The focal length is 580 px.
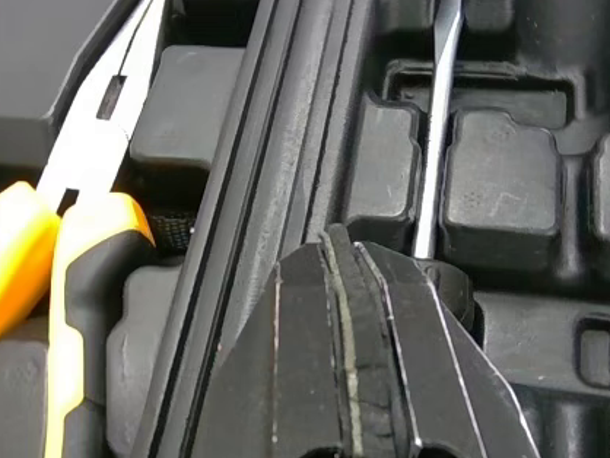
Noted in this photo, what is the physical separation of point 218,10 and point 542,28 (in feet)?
0.258

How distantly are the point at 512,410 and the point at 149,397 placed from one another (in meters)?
0.060

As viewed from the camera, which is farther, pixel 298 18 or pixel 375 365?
pixel 298 18

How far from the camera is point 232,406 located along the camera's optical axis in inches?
2.36

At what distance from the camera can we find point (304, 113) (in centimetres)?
11.9

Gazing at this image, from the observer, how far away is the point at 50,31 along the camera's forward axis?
0.143 meters

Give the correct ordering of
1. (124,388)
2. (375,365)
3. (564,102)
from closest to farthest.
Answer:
(375,365), (124,388), (564,102)

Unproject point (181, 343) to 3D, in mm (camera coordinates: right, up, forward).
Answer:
(-21, -20, 99)

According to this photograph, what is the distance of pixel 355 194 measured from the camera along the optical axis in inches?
4.43

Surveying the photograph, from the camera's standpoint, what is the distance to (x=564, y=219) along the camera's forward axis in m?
0.107

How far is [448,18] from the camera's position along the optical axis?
133mm

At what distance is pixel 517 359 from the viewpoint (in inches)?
4.05

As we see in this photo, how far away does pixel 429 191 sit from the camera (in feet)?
0.372

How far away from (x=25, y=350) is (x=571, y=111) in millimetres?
124

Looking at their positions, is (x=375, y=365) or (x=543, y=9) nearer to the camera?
(x=375, y=365)

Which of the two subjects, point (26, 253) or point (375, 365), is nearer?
point (375, 365)

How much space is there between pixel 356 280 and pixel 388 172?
4.5 centimetres

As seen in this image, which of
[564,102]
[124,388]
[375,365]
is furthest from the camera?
[564,102]

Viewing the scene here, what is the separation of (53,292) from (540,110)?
0.360 feet

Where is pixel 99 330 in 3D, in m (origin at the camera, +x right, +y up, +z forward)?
(-0.038, -0.019, 0.106)

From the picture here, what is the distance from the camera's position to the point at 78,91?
136 millimetres

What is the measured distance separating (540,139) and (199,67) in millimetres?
76

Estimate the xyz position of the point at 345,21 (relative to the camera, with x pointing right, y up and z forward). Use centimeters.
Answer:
(0.9, 4.6, 12.7)
